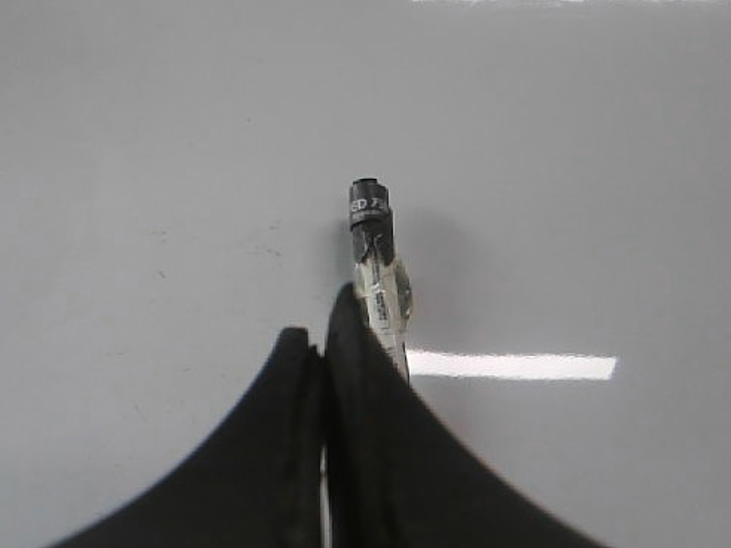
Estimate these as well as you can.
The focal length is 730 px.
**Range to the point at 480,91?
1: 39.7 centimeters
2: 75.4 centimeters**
1

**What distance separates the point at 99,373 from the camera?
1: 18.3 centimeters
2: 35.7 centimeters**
2

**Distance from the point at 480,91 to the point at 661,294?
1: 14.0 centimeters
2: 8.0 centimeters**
1

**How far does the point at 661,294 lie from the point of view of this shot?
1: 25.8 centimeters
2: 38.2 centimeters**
2

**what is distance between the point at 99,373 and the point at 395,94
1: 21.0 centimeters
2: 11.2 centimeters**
1

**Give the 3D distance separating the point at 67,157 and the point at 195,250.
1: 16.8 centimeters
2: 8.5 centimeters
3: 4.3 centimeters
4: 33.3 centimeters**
2

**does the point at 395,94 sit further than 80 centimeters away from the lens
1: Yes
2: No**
2

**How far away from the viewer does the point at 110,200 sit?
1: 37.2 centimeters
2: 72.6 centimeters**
1

